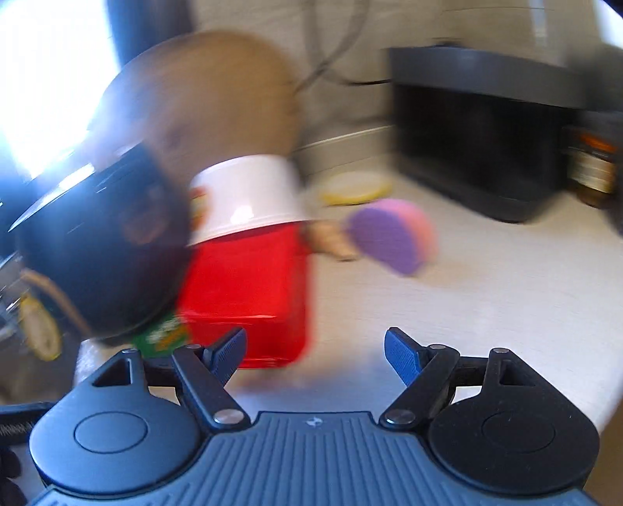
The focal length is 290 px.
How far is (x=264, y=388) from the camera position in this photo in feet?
0.720

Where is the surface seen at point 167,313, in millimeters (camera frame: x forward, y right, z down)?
(282, -161, 56)

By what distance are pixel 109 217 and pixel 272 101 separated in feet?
0.914

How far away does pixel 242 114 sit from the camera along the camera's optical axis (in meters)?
0.369

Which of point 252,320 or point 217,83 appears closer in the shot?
point 252,320

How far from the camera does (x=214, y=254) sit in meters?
0.257

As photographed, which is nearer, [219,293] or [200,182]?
[219,293]

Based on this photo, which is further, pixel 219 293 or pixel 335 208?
pixel 335 208

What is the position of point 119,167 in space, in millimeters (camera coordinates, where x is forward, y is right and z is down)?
(206, -176, -85)

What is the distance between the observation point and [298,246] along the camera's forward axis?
0.277m

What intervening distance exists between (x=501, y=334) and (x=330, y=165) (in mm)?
463

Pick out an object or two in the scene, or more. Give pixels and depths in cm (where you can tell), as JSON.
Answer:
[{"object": "cup", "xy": [245, 199], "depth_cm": 27.3}, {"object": "red container", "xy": [249, 296], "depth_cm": 21.9}, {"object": "brown jar", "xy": [596, 167]}, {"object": "wrapper", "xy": [164, 337], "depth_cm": 25.5}, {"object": "yellow lid", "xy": [354, 189], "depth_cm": 44.7}]

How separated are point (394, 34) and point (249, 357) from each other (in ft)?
2.161

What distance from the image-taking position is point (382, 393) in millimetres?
200

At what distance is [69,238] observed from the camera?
178mm

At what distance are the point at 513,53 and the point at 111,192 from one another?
71.8cm

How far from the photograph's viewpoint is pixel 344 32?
0.438 meters

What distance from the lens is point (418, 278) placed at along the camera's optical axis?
0.288 meters
